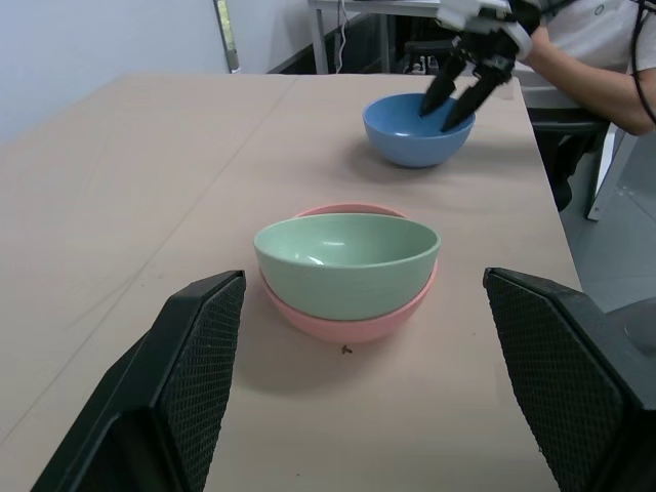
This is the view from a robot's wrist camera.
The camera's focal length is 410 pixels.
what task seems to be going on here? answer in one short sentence bowls are being stacked inside each other on a table.
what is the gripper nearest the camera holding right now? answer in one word nothing
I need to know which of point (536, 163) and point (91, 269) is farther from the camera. point (536, 163)
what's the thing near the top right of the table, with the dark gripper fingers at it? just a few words a blue bowl
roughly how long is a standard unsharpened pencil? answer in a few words about 19 centimeters
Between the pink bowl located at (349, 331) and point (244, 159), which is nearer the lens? the pink bowl located at (349, 331)
